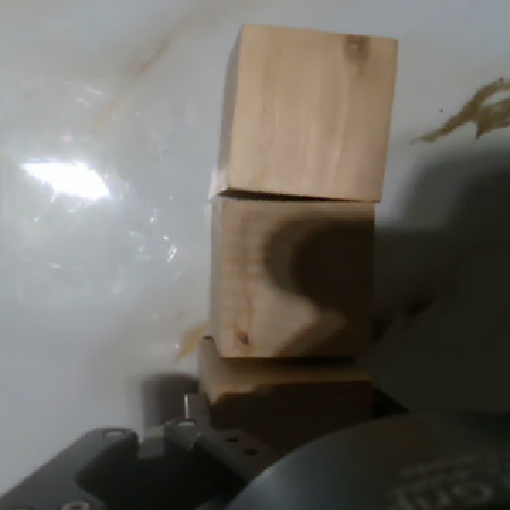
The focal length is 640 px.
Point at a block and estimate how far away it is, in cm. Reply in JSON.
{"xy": [310, 78], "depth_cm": 19.7}
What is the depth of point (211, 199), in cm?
24.7
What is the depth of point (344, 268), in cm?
20.0
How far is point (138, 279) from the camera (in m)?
0.249
